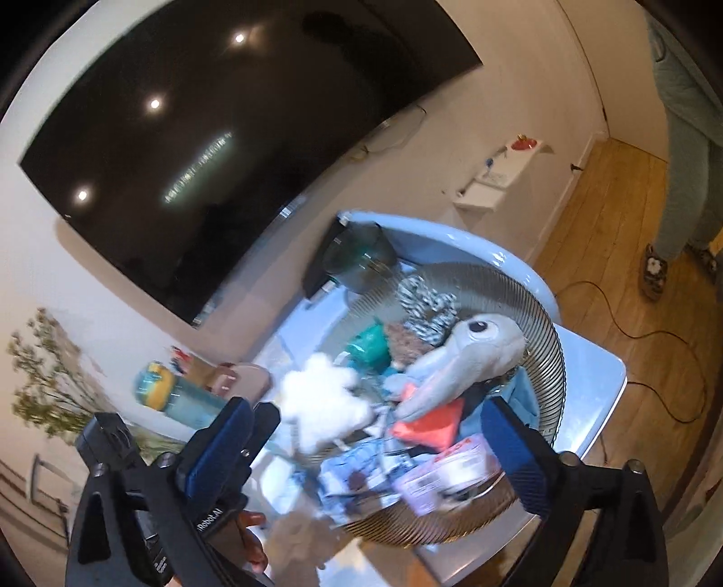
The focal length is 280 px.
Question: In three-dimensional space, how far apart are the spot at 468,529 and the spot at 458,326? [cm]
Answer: Approx. 15.9 centimeters

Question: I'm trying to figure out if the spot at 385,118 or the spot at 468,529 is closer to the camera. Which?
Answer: The spot at 468,529

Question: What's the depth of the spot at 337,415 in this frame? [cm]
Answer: Approx. 23.3 centimeters

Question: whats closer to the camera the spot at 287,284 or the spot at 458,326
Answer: The spot at 458,326

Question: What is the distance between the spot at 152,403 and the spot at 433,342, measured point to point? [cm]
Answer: Approx. 35.1 centimeters

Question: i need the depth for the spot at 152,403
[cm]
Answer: Approx. 26.8 centimeters

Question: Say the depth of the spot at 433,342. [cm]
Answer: Approx. 27.7 centimeters

